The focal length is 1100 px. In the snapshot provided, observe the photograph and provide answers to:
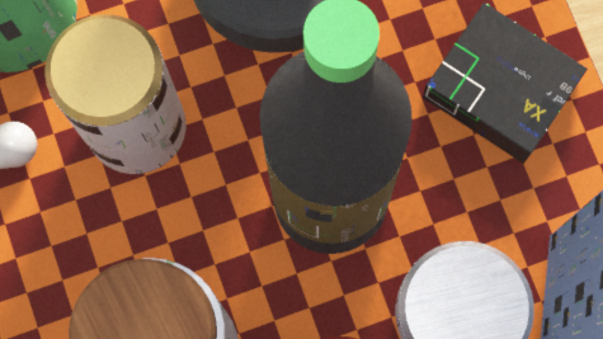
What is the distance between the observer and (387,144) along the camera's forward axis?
0.527m

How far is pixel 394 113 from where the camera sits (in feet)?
1.718

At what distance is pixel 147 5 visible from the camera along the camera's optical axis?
2.503 ft

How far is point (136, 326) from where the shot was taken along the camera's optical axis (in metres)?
0.564

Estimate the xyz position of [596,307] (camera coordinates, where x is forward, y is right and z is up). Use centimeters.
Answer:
(56.5, 15.4, -7.2)

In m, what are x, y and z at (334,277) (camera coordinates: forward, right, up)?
(0.716, 0.022, -0.071)

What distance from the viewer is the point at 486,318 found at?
673 mm

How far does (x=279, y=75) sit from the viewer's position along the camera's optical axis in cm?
54.0

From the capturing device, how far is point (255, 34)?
0.723m

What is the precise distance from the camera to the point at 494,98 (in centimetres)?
71.5

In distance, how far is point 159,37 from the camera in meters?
0.757
